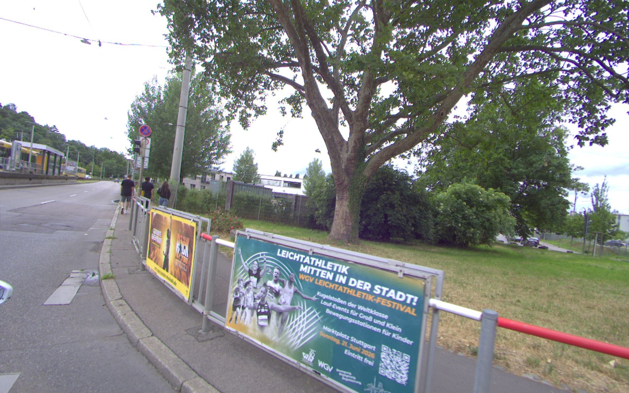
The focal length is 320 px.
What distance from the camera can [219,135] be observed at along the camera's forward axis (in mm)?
29635

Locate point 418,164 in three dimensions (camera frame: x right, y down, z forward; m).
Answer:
(6.25, -2.40, 19.60)

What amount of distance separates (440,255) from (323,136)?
7.55 meters

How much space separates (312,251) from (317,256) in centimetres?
87

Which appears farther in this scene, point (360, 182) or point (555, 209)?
point (555, 209)

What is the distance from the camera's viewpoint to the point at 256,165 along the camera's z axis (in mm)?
61042

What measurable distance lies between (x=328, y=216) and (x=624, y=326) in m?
13.2

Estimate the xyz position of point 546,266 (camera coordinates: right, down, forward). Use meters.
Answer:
(10.83, 2.77, 15.15)

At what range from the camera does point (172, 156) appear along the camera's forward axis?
85.5 ft

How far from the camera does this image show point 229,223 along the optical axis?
10.6 m

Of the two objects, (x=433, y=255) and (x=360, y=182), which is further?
(x=433, y=255)

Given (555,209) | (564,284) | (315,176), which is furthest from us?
(315,176)

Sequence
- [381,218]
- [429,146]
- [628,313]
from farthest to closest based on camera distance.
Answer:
[429,146], [381,218], [628,313]

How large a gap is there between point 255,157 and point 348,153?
54102mm

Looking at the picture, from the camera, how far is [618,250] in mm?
52675

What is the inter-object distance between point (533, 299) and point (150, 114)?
28367 mm

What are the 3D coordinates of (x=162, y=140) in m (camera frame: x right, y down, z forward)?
(-12.46, -5.01, 26.22)

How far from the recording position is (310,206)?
20308 mm

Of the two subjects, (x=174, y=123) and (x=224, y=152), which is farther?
(x=224, y=152)

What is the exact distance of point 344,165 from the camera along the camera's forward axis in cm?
1112

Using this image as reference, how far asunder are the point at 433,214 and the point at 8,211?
2017 cm

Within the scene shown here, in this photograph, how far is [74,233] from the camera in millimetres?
8496

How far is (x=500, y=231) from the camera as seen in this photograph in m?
19.3
